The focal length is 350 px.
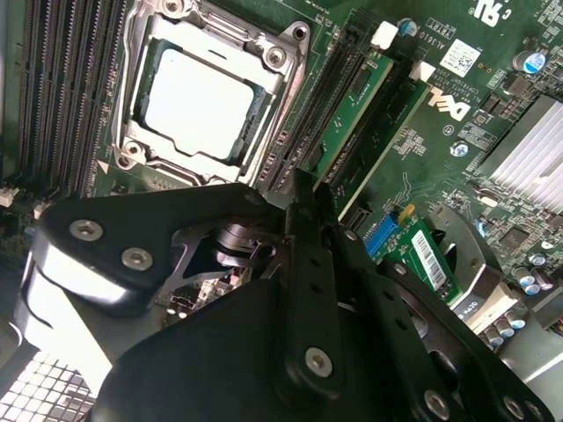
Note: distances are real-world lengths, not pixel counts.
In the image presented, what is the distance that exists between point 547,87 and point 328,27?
3.97 inches

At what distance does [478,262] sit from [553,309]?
0.113 metres

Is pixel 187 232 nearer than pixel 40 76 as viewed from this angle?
Yes

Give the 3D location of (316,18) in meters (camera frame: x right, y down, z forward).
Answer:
(0.015, -0.079, 0.144)

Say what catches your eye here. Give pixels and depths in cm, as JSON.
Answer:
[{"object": "silver-topped processor", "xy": [198, 104], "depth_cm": 15.9}]

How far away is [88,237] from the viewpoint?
7.3 centimetres

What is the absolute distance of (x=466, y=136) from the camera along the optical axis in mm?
166

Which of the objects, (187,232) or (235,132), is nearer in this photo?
(187,232)

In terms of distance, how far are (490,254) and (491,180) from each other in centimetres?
5.1

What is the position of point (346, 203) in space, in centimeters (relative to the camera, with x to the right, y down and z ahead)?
(2.9, -0.2, 15.6)

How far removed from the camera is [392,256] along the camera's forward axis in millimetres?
174

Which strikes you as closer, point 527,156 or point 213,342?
point 213,342

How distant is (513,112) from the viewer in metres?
0.159

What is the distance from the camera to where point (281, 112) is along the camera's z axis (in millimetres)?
163

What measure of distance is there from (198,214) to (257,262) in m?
0.029

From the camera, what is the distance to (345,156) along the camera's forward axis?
0.172 metres

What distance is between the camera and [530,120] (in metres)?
0.153

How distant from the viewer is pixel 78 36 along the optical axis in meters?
0.152
